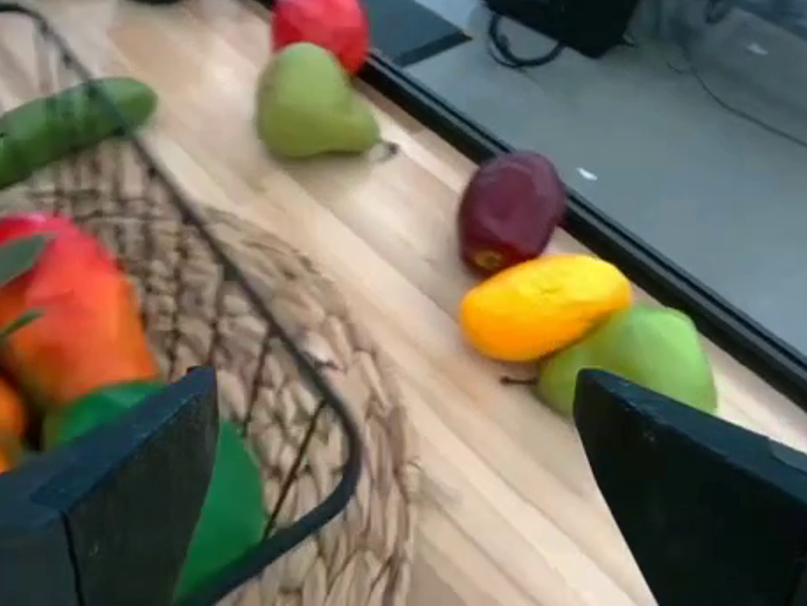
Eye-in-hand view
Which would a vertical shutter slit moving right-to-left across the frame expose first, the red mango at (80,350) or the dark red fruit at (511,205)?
the dark red fruit
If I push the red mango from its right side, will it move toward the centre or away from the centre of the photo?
away from the centre
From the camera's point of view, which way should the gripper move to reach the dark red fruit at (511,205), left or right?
right
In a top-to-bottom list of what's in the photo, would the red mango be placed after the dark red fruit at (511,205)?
yes
